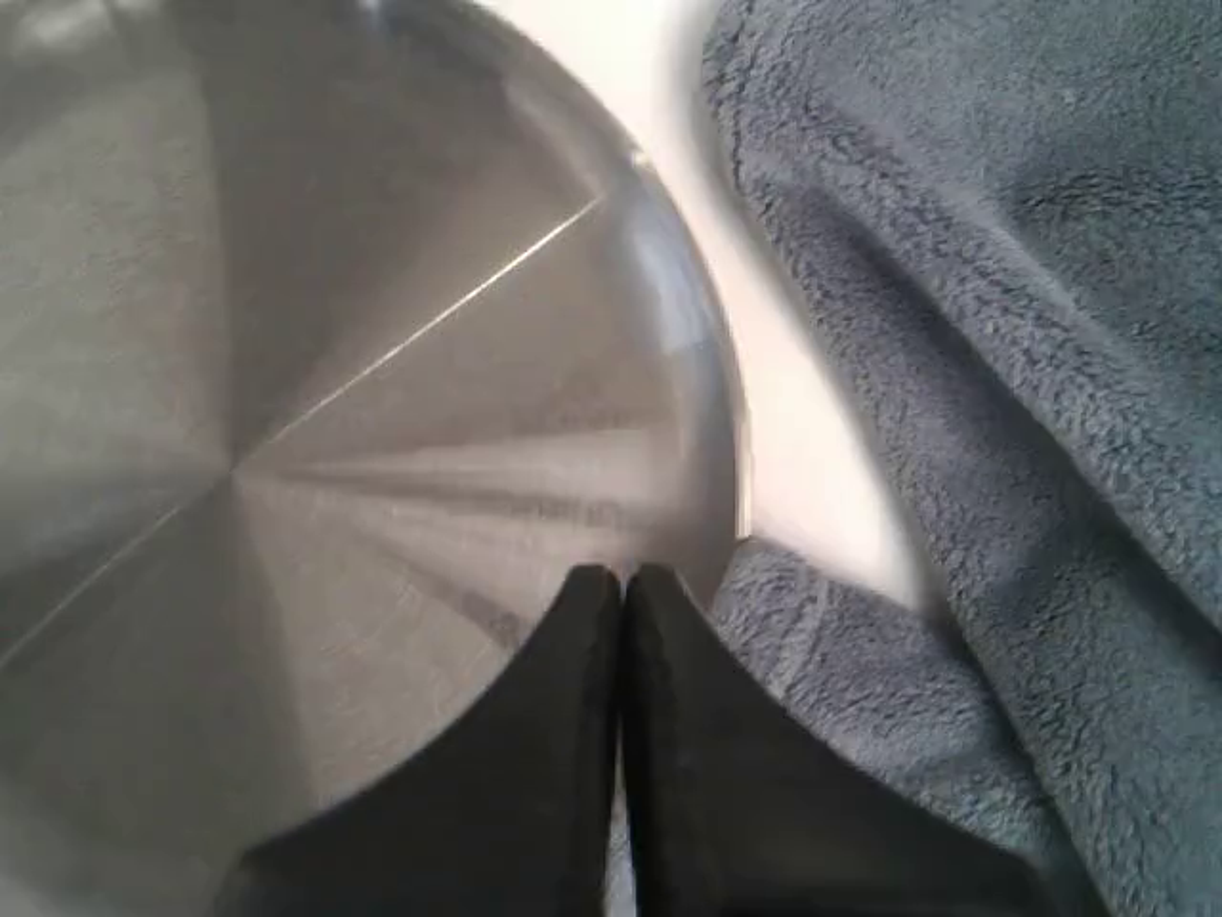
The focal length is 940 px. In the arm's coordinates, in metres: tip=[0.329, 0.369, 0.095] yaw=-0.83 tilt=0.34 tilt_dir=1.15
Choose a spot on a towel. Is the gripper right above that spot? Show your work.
Towel: at (978, 180)
Going straight down, the gripper lands at: (668, 547)
Error right in the image ≈ 0.062 m
Error up in the image ≈ 0.080 m
Image right, in the arm's axes = (cos(yaw), sin(yaw)) = (cos(-0.83), sin(-0.83)) = (0.675, -0.738)
Image up, in the arm's axes = (-sin(yaw), cos(yaw)) = (0.738, 0.675)
Move = error right · image right + error up · image up = 0.062 · (0.675, -0.738) + 0.080 · (0.738, 0.675) = (0.101, 0.008) m
New position = tip + move = (0.329, 0.369) + (0.101, 0.008) = (0.430, 0.377) m
Length of the move = √(0.101² + 0.008²) = 0.101 m
Lined up (within 0.02 m)? 0.101 ≥ 0.02, so no
